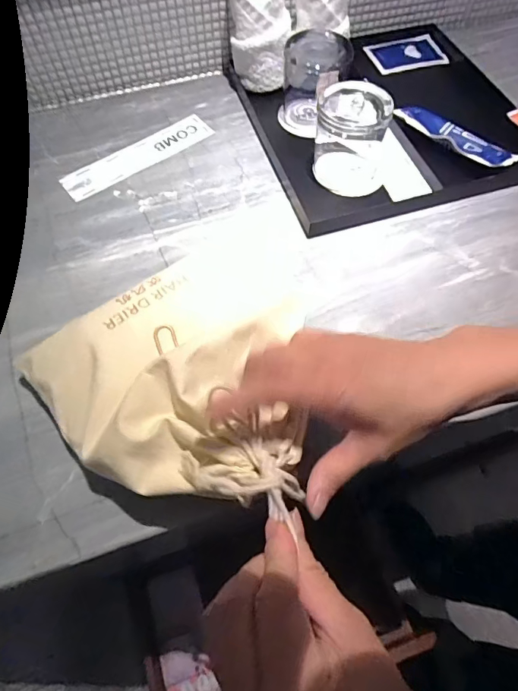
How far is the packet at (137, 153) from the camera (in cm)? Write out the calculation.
Opposite edges: (66, 192), (206, 125)
True size ~ 19.2 cm
Size in pixels = sqrt((206 - 66)**2 + (192 - 125)**2) = 155 px
Focal length ~ 430 px
Distance from the camera = focal length * true size / size in pixels = 430 * 19.2 / 155 = 53.3 cm
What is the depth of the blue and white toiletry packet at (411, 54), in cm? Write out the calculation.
Opposite edges: (370, 61), (440, 48)
True size ~ 10.4 cm
Size in pixels = sqrt((440 - 370)**2 + (61 - 48)**2) = 71 px
Distance from the camera = focal length * true size / size in pixels = 430 * 10.4 / 71 = 63.0 cm
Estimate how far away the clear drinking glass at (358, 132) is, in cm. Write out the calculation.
Opposite edges: (360, 80), (341, 196)
True size ~ 12.9 cm
Size in pixels = sqrt((360 - 341)**2 + (196 - 80)**2) = 118 px
Distance from the camera = focal length * true size / size in pixels = 430 * 12.9 / 118 = 47.0 cm
